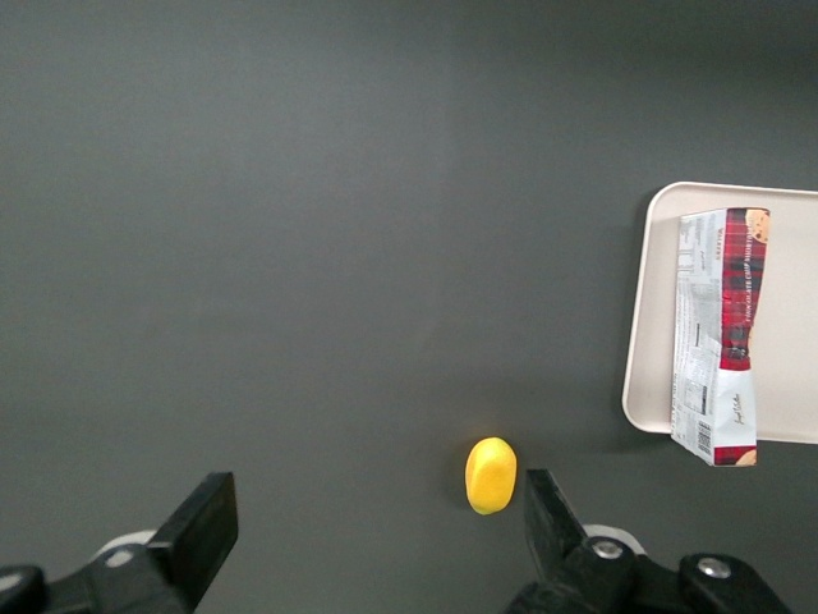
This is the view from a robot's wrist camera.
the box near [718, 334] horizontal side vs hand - Right.
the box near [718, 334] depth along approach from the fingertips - 291 mm.
